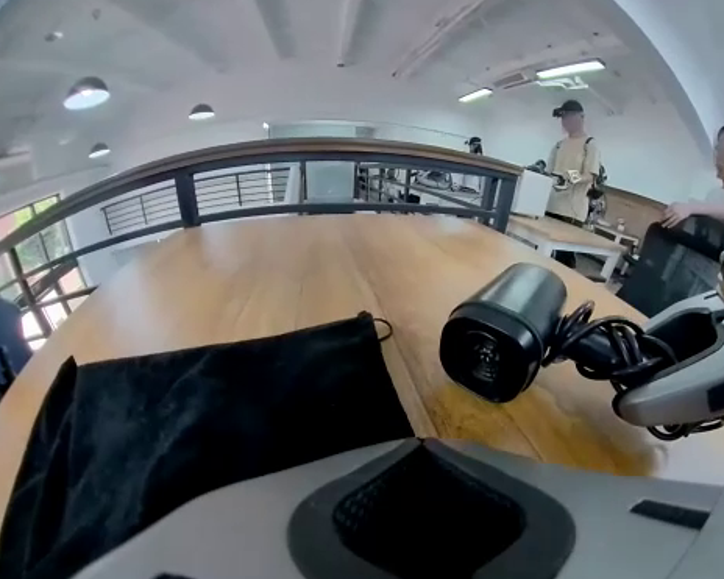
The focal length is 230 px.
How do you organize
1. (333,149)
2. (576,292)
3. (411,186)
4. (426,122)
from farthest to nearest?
(426,122) → (411,186) → (333,149) → (576,292)

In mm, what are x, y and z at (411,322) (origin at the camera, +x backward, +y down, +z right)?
(-237, 34, 50)

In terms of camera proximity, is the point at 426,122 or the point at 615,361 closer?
the point at 615,361

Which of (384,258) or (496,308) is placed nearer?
(496,308)

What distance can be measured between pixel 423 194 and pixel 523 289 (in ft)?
7.590

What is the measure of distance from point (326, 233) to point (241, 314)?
32.7 centimetres

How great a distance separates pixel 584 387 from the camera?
0.138 meters

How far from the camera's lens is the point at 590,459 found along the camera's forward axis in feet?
0.279

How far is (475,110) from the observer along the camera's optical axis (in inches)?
186.46

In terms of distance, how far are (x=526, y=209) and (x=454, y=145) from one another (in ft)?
17.437

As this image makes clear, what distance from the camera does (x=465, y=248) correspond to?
464mm

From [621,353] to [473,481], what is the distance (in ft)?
0.470

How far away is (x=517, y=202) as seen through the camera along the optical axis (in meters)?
1.143

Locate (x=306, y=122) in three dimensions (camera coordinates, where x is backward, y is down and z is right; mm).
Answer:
(-5081, -3876, -1412)

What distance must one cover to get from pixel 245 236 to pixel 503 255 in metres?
0.581

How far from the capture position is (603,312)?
0.243 m

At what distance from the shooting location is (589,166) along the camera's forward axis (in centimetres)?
114.9

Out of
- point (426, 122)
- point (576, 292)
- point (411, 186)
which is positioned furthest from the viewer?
point (426, 122)

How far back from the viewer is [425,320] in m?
0.239

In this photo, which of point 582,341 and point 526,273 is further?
point 526,273

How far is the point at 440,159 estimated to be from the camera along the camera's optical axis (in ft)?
2.615

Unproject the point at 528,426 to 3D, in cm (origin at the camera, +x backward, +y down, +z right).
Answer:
(-12.0, 9.6, 11.3)

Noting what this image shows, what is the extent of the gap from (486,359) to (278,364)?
0.146 m
